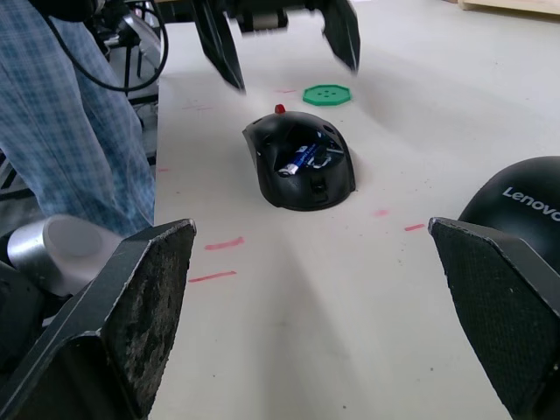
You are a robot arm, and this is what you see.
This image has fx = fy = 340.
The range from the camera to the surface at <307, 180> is 20 cm.
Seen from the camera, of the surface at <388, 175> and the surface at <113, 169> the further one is the surface at <113, 169>.
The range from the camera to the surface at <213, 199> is 22 cm.
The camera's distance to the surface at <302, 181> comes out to 20 cm.
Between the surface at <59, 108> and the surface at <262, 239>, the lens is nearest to the surface at <262, 239>.
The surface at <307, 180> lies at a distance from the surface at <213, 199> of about 6 cm.
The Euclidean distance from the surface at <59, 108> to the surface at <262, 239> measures 74 cm.
